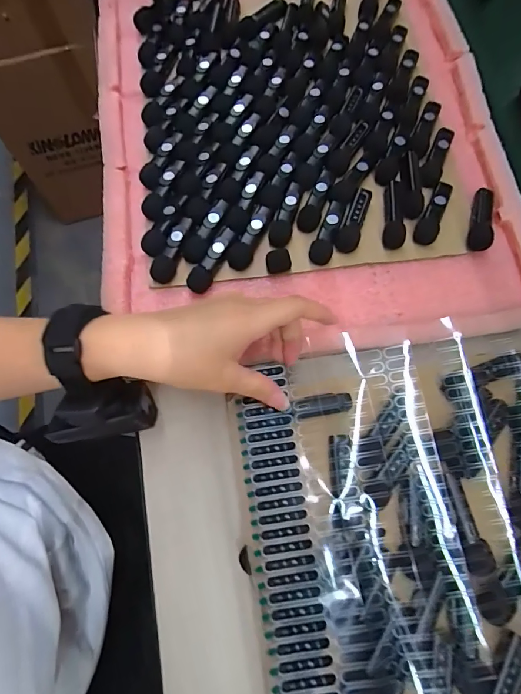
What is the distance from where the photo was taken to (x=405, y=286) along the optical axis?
0.342 metres

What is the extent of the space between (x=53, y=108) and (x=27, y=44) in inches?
5.37

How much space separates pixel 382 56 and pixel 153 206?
28.4cm

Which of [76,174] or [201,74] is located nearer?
[201,74]

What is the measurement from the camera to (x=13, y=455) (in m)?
0.381

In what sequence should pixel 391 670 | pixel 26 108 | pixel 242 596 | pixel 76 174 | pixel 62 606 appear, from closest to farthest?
pixel 391 670 < pixel 242 596 < pixel 62 606 < pixel 26 108 < pixel 76 174

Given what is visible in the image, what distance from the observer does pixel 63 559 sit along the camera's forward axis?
32.4 centimetres

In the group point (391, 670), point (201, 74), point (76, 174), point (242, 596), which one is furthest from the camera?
point (76, 174)

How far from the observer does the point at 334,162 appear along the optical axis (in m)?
0.365

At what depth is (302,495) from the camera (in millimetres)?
266

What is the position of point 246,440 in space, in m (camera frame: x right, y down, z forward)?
(-0.010, 0.065, 0.276)

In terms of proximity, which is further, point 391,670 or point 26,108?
point 26,108

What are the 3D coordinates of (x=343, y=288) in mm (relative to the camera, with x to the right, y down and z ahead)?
(72, -51, 341)

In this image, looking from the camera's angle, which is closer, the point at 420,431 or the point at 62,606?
the point at 420,431

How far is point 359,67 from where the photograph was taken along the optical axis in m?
0.396

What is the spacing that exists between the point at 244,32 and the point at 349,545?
491mm

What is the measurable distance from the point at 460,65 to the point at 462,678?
523 millimetres

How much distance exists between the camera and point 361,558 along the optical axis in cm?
25.1

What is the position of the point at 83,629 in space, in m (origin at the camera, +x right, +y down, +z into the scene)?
(-0.150, 0.240, 0.333)

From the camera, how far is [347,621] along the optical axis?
0.239 metres

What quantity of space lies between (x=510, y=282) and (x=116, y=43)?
1.531 feet

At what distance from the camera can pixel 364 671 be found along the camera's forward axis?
0.230 meters

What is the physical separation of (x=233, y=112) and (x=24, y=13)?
0.677 m
